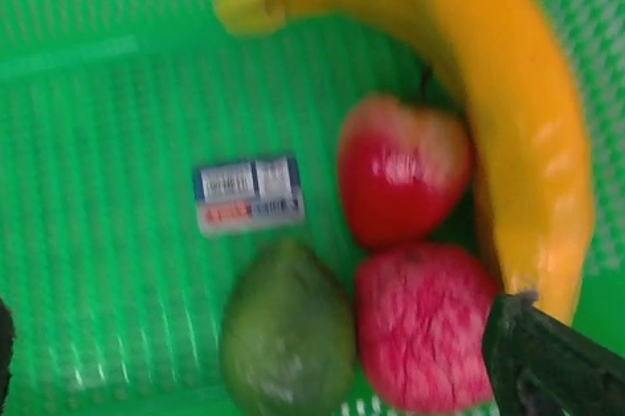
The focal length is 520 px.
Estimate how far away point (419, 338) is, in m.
0.198
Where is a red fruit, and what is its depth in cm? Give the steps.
Pixel: (404, 167)
Opposite edges: (392, 96), (418, 238)
Size in pixels = sqrt((418 - 392)^2 + (238 - 96)^2) = 144 px
True size: about 6.6 cm
Depth = focal length * true size / size in pixels = 520 * 6.6 / 144 = 23.8 cm
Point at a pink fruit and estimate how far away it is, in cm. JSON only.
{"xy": [424, 326], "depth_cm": 19.8}
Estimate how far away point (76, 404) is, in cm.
25.2
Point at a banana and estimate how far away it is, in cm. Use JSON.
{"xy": [470, 43], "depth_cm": 18.2}
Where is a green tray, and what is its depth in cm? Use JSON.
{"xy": [74, 150], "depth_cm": 27.7}
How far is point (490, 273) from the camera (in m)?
0.208
